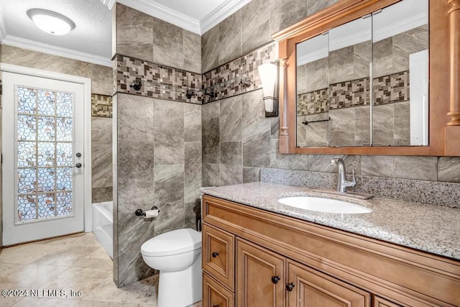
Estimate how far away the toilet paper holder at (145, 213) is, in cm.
203.5
